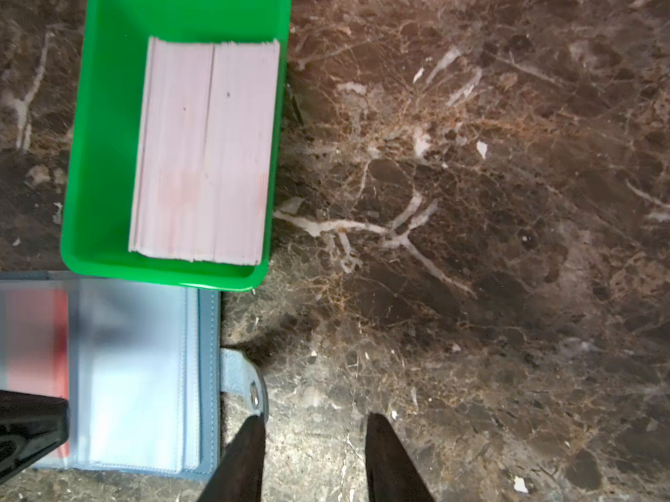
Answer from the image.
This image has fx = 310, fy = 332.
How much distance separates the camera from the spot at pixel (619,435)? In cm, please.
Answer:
Roughly 16.3 cm from the viewpoint.
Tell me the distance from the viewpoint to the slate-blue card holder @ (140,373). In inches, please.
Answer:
6.5 in or so.
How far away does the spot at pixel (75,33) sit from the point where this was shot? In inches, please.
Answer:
Maybe 7.1 in.
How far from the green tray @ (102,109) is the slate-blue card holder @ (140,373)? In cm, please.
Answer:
About 12.8 cm, straight-line.
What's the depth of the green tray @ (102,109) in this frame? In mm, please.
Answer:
It's roughly 141 mm from the lens.
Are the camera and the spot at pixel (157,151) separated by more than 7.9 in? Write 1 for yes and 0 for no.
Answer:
0
